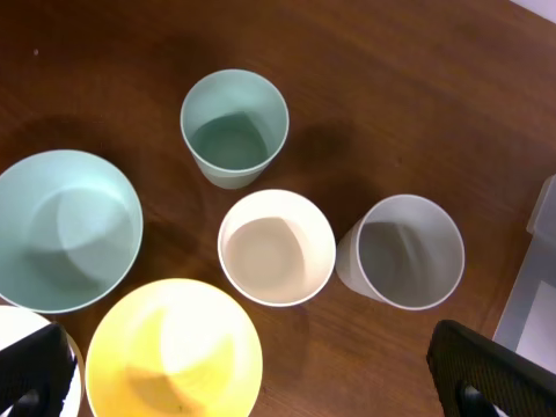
Operator: If the camera image is displayed rotated a half-turn, which side, right or left, would the teal cup @ (59, 216) be on relative to the white cup @ (401, 248)?
[A] left [B] right
Robot: B
Operator: If you packed items into a bag while scanning the picture left to right, would the teal cup @ (59, 216) go in after the white cup @ (401, 248)?
[A] yes [B] no
Robot: B
